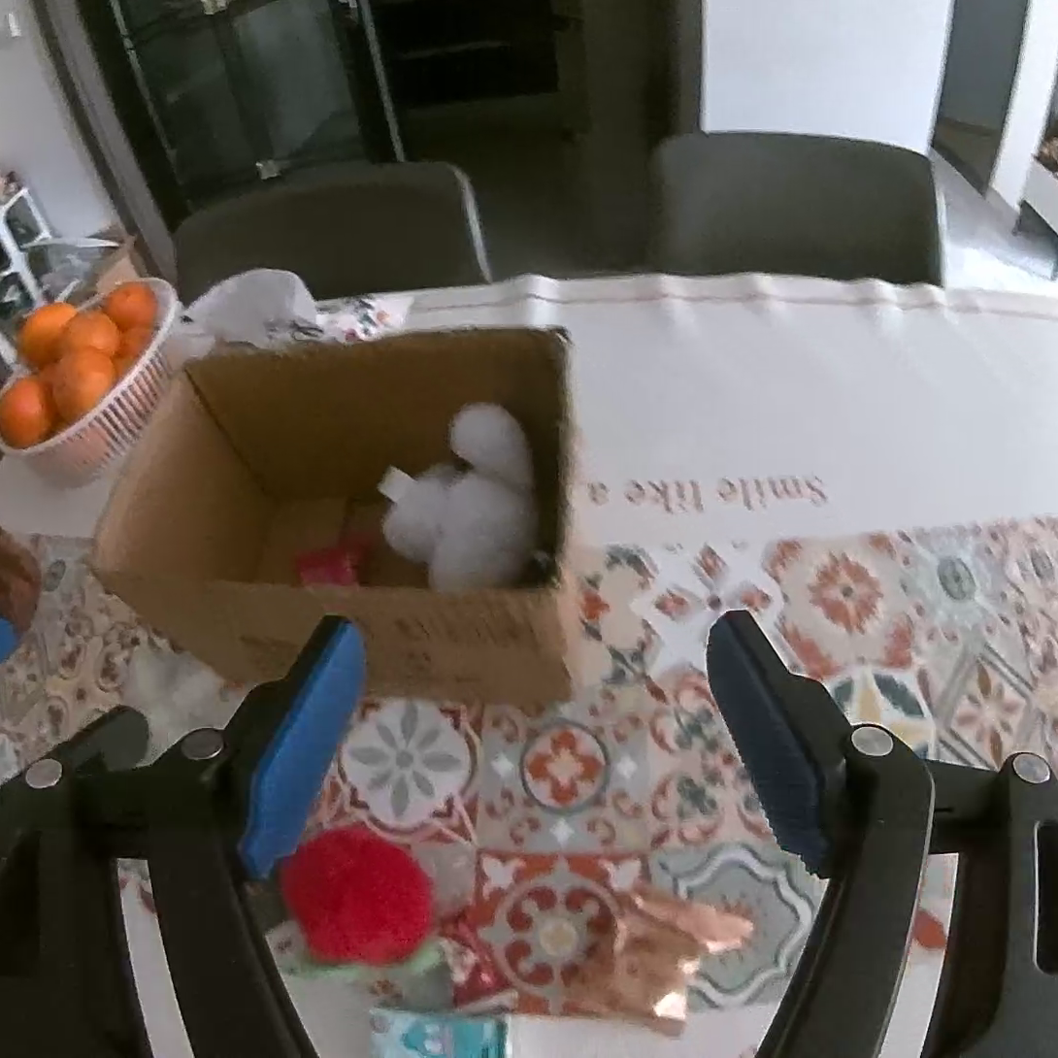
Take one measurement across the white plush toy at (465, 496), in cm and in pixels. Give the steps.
Real span ~ 8.2 cm
Opposite edges: (391, 502), (532, 492)
Span in the image = sqrt((532 - 391)**2 + (502 - 492)**2) = 141 px
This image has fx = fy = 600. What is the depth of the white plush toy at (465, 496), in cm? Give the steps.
Distance from the camera = focal length * real span / span in the image = 600 * 8.2 / 141 = 34.9 cm
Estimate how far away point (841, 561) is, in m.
0.358
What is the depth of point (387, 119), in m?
1.258
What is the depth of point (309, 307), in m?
0.431
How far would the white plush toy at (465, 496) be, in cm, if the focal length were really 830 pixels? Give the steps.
Distance from the camera = focal length * real span / span in the image = 830 * 8.2 / 141 = 48.3 cm
